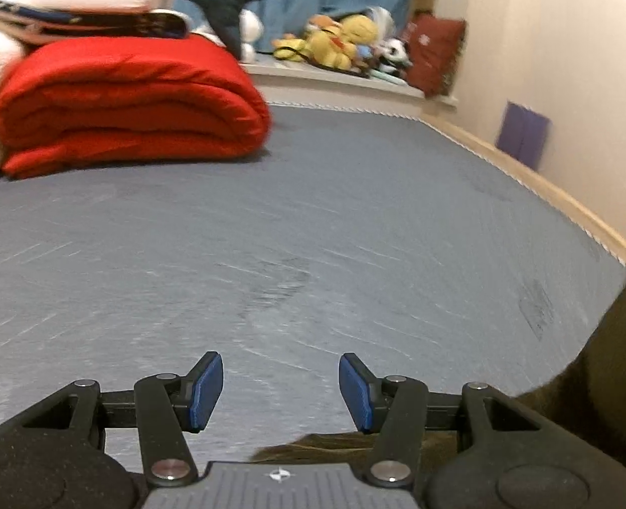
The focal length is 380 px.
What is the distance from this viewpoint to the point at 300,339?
37.8 centimetres

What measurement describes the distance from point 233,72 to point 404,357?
0.613m

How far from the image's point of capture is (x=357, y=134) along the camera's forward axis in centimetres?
110.1

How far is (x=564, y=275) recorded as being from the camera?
0.617 meters

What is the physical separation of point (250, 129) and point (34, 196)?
43.7 centimetres

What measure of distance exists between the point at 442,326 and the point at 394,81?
4.189 feet

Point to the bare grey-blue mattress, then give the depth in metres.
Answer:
[244,246], 0.501 metres

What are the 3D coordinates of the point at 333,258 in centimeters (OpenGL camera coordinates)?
(2.8, -0.5, -51.3)

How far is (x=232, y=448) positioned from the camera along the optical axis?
0.262m

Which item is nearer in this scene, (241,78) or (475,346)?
(475,346)

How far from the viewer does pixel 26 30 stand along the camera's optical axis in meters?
0.491

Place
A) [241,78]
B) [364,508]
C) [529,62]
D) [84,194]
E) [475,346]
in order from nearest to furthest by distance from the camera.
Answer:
[364,508], [475,346], [84,194], [241,78], [529,62]

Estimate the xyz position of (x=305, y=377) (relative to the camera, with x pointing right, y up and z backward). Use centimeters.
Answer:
(-0.6, -11.5, -33.7)

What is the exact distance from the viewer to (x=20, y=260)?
0.381 metres

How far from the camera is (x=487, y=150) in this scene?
120.3 centimetres

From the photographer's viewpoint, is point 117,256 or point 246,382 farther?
point 117,256

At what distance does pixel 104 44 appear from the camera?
54.7 centimetres

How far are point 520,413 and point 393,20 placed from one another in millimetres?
2108
